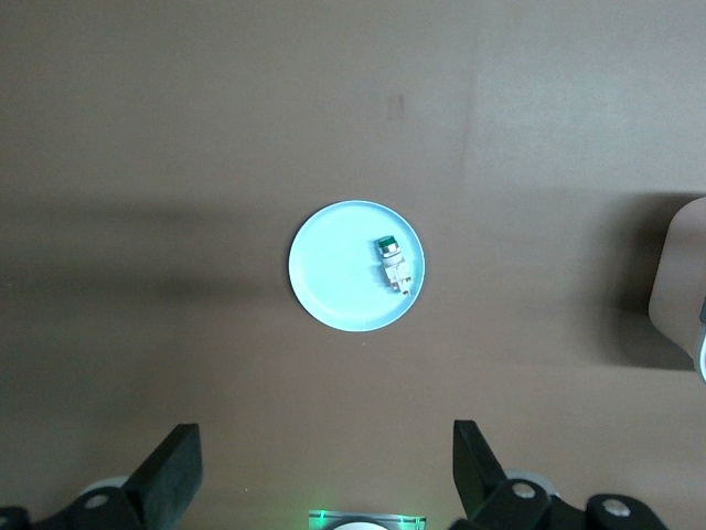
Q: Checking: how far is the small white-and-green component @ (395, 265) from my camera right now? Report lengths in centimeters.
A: About 56 centimeters
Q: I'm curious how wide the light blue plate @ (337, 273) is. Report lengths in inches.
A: About 7 inches
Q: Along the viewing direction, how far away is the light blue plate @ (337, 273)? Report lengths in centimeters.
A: About 60 centimeters
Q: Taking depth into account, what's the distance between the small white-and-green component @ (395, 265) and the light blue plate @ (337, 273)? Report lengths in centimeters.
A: About 9 centimeters
